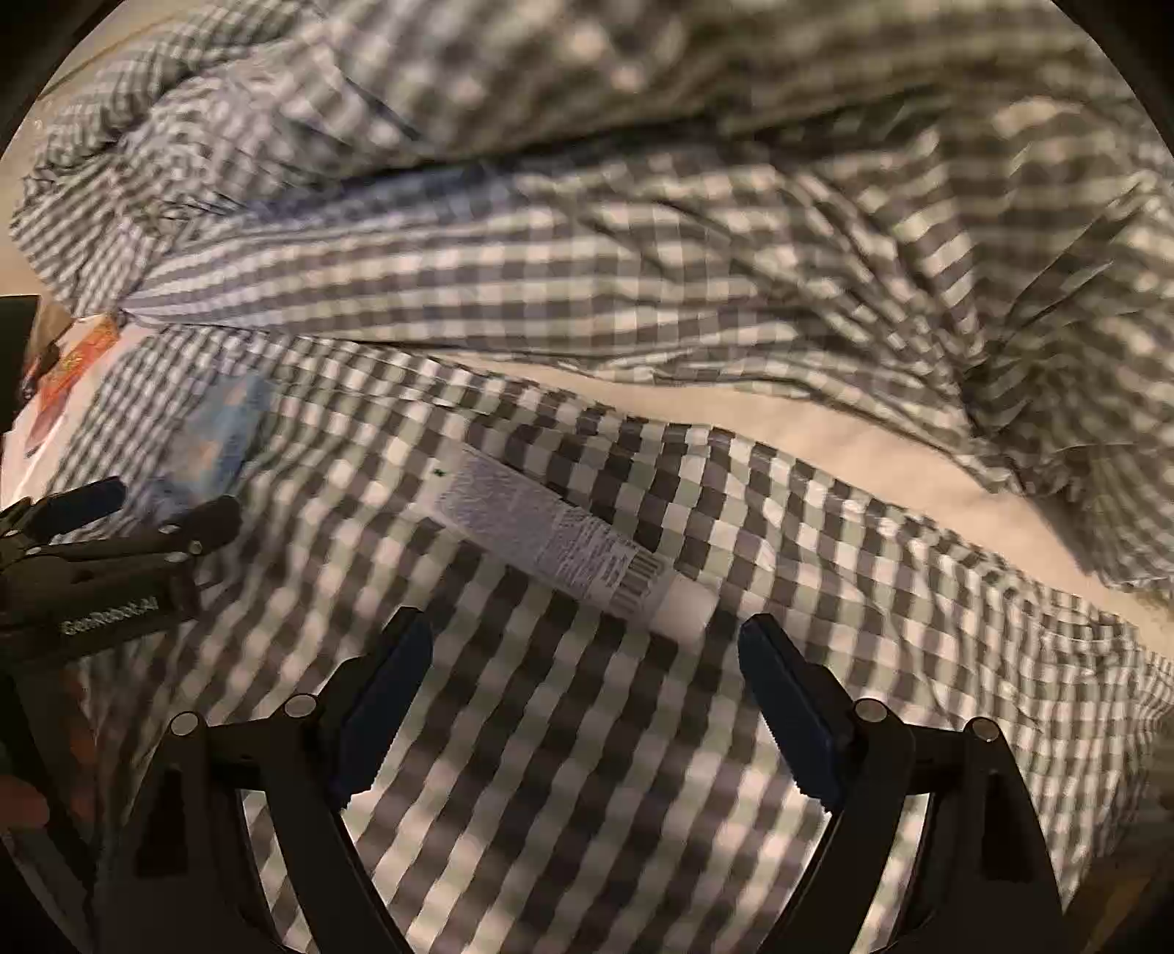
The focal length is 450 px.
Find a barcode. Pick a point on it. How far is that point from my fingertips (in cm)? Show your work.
Where the fingertips would meet: pixel (591, 616), depth ≈ 12.9 cm
Barcode: pixel (642, 571), depth ≈ 14.1 cm
Ahead = object depth - fingertip depth = 14.1 - 12.9 = 1.2 cm
Right of the fingertips ≈ 1.6 cm
Down from the fingertips ≈ -1.1 cm
Total distance = √(ahead² + right² + down²) = √(1.2² + 1.6² + (-1.1)²) = 2.3 cm
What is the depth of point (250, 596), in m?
0.142
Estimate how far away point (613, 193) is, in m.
0.154
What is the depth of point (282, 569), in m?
0.148
